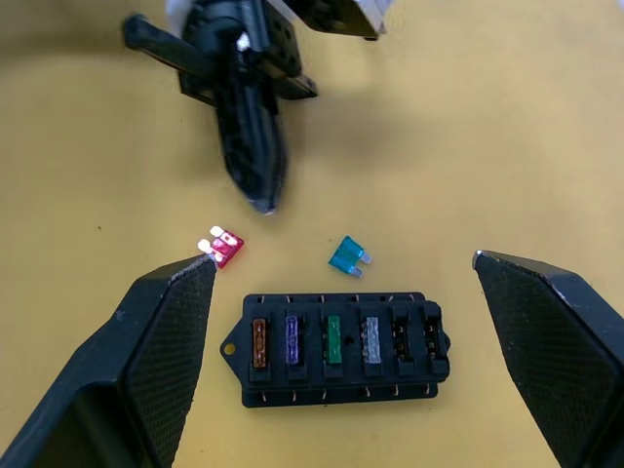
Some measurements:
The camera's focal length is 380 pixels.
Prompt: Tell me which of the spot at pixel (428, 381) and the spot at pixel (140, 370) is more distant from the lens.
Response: the spot at pixel (428, 381)

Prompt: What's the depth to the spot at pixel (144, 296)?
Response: 72 mm

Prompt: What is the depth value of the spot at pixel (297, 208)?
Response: 219 mm

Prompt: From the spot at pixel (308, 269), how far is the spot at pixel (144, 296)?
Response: 138 mm

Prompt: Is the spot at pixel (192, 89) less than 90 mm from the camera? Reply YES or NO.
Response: NO

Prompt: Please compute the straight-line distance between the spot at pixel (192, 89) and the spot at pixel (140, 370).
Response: 181 mm

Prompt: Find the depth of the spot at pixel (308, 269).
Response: 207 mm

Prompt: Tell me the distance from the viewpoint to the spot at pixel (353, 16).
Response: 188 mm

